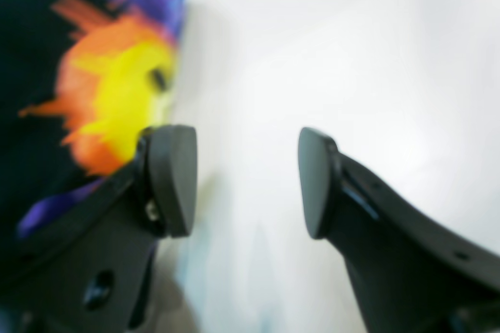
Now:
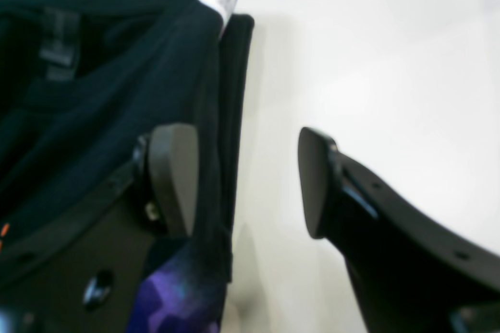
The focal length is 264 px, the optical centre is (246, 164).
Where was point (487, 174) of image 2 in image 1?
[413, 134]
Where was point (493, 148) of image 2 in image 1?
[416, 108]
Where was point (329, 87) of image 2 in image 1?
[251, 69]
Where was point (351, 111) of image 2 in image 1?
[274, 90]
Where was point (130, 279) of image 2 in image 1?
on the gripper
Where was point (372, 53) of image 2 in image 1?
[291, 28]
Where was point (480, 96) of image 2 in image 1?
[400, 58]
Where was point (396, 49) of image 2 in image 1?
[314, 21]
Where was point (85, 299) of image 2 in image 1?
on the gripper
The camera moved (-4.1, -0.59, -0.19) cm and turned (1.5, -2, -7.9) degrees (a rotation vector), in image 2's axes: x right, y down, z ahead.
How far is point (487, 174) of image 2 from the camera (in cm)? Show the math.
Same point in image 1: (413, 134)
Lens distortion: small
With the camera's turn undone = (413, 134) rotated by (-1.5, 2, 7.9) degrees = (428, 165)
Disparity in x = 428 − 487 = -59 px
Pixels from centre = 428 − 246 = 182 px
Depth = (focal length × move right − pixels from centre × move ahead) ÷ disparity = (264 × (-4.1) − 182 × (-0.19)) ÷ (-59) = (-1082.4 − (-34.58)) ÷ (-59) = -1047.82 ÷ (-59) = 17.8 cm
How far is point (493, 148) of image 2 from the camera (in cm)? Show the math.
Same point in image 1: (416, 108)
Lens distortion: small
With the camera's turn undone = (416, 108) rotated by (-1.5, 2, 7.9) degrees = (434, 139)
Disparity in x = 434 − 493 = -59 px
Pixels from centre = 434 − 246 = 188 px
Depth = (focal length × move right − pixels from centre × move ahead) ÷ disparity = (264 × (-4.1) − 188 × (-0.19)) ÷ (-59) = (-1082.4 − (-35.72)) ÷ (-59) = -1046.68 ÷ (-59) = 17.7 cm
